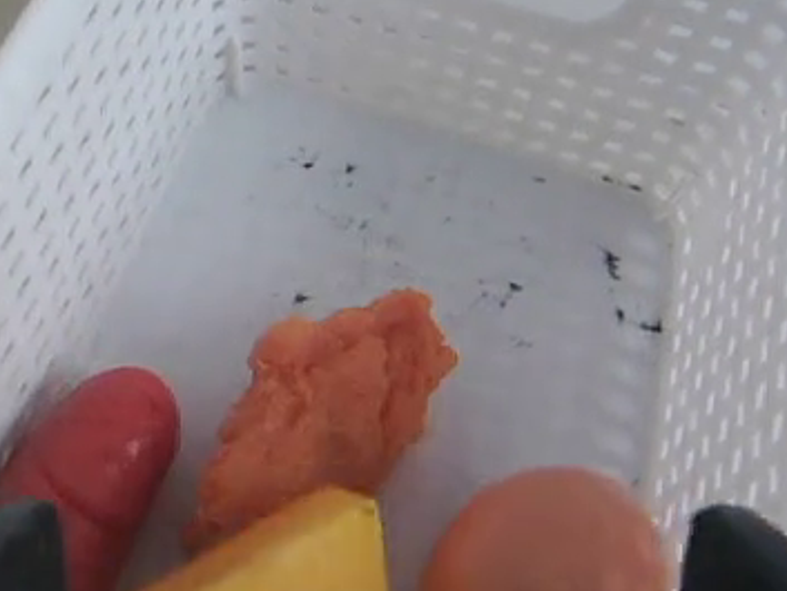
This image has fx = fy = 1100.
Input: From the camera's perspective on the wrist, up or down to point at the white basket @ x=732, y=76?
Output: up
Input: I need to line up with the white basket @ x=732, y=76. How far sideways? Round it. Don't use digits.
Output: eight centimetres right
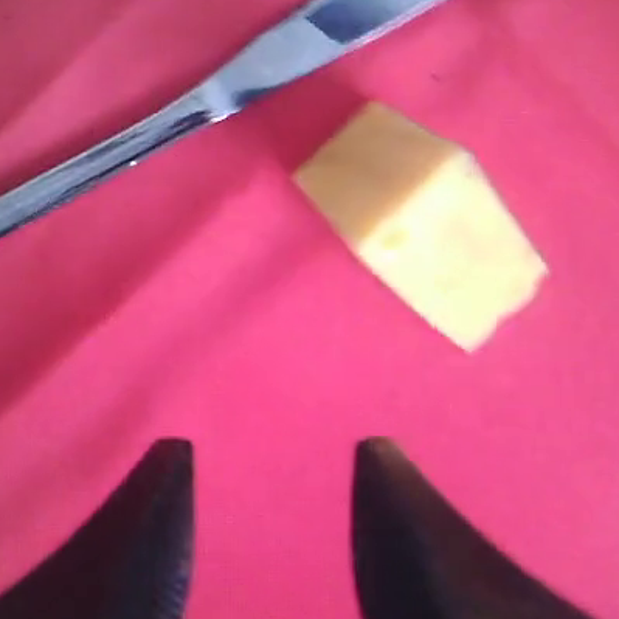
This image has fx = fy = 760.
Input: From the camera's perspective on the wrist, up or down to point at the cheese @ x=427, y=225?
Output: up
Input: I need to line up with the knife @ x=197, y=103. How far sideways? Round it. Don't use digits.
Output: two centimetres left
